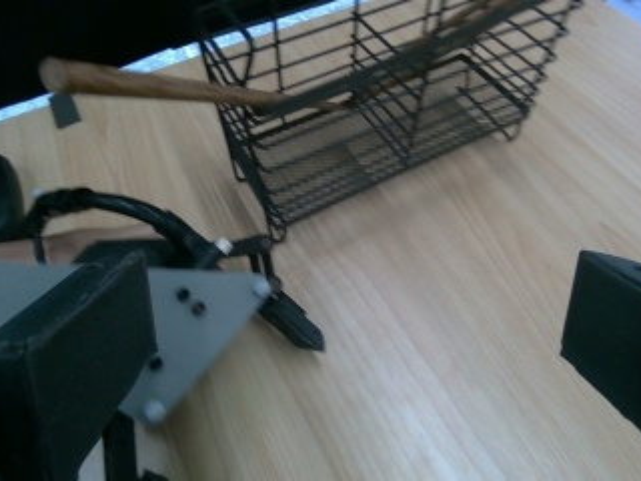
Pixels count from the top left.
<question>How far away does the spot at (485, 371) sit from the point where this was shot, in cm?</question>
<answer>24.4 centimetres.</answer>
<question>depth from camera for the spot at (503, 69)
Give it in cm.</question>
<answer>37.1 centimetres.</answer>
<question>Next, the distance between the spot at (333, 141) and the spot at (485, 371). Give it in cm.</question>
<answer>19.9 centimetres.</answer>
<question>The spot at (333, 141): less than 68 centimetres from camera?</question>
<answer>Yes.</answer>
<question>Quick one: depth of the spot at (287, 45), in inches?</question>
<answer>16.5 inches.</answer>
